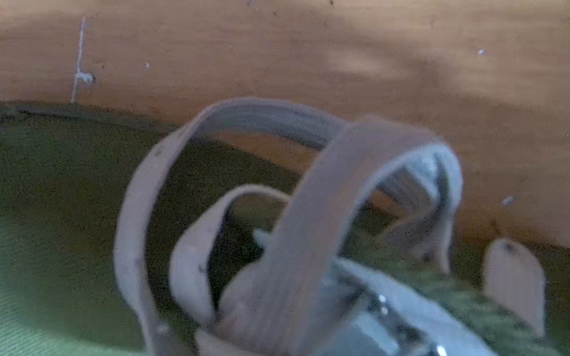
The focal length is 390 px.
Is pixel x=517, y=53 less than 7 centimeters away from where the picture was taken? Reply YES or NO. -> NO
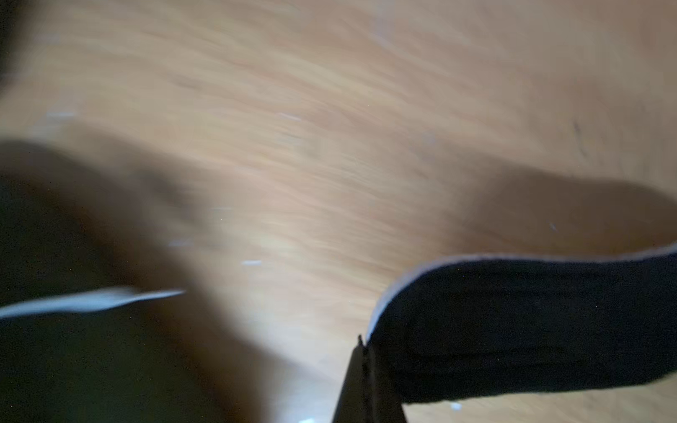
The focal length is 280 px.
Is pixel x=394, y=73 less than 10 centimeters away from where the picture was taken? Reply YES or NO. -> NO
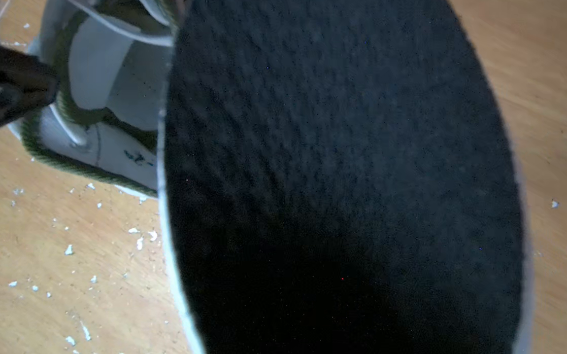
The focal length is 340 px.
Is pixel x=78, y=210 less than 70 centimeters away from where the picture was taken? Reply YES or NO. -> YES
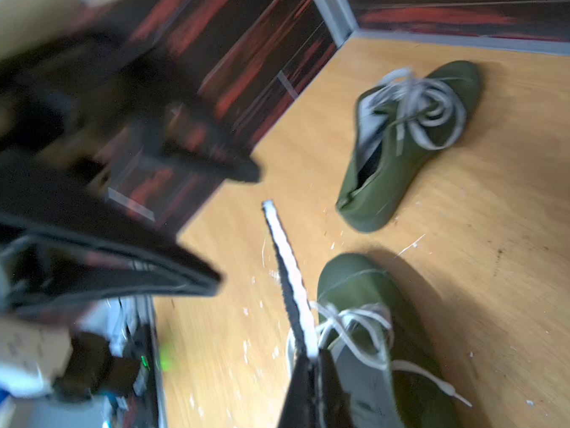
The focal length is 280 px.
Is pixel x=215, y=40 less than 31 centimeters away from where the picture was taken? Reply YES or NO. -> NO
